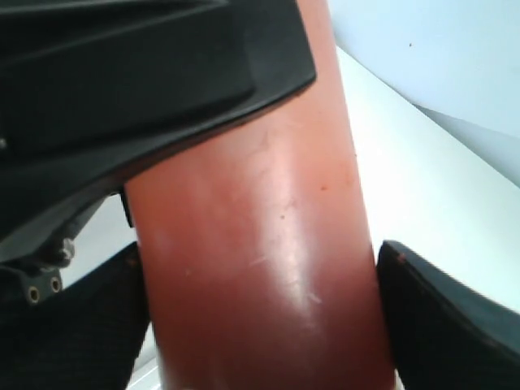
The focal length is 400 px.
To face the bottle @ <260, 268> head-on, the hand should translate 0.2 cm to the left and 2.5 cm up.
